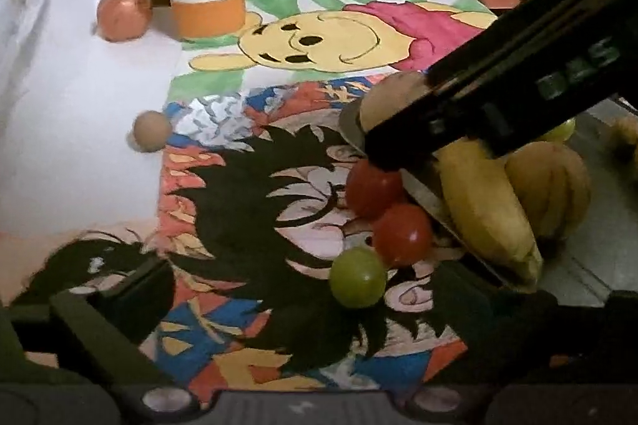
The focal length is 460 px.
### Which is it for the green tomato at [359, 273] to reach the small brown ball at [150, 133]: farther from the camera, or closer to it?
A: closer B: farther
B: farther

### In this photo, with respect to the green tomato at [359, 273], does the tray at [626, 245] appear left or right?
A: left B: right
B: right

### Is the small brown ball at [150, 133] found to the left or right of the tray at [626, 245] in this wrist-cam image?
A: right B: left
B: left

### Based on the photo, is the red tomato at [404, 234] too wide to grip with fingers that open to 6 centimetres?
A: No B: Yes
A: No

